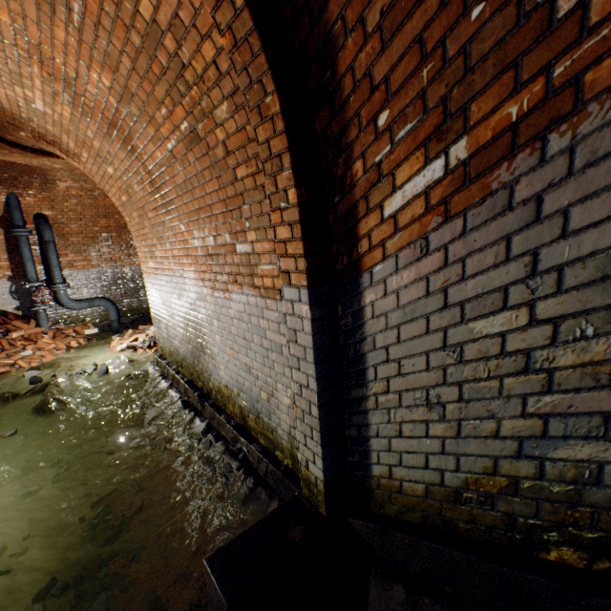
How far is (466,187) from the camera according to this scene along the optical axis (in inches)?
46.5

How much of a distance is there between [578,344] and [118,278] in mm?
11169

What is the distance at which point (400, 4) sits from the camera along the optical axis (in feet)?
3.81

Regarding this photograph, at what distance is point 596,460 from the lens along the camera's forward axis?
1.04 m

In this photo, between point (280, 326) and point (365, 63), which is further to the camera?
point (280, 326)

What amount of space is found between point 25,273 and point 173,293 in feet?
19.1

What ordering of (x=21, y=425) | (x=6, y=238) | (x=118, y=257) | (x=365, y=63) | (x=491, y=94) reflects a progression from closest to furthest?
1. (x=491, y=94)
2. (x=365, y=63)
3. (x=21, y=425)
4. (x=6, y=238)
5. (x=118, y=257)

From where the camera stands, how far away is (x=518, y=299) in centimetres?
113

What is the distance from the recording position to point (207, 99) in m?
2.07

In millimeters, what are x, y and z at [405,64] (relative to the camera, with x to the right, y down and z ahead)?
(399, -965, 1223)

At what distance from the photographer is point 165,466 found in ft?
11.9

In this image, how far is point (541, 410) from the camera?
1142 millimetres

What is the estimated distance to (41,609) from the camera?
93.1 inches

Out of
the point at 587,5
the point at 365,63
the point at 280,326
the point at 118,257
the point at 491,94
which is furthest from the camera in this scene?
the point at 118,257

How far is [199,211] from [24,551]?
144 inches

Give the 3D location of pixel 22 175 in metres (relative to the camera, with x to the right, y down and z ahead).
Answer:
(-6.50, -2.99, 7.01)

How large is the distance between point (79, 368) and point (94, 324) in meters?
3.62

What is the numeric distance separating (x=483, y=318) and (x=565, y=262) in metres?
0.33

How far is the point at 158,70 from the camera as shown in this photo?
2.19 m

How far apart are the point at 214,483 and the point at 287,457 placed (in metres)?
0.98

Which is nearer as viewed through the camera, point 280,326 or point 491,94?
point 491,94

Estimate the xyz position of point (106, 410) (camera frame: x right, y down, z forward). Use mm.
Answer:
(-3108, 1632, 4770)
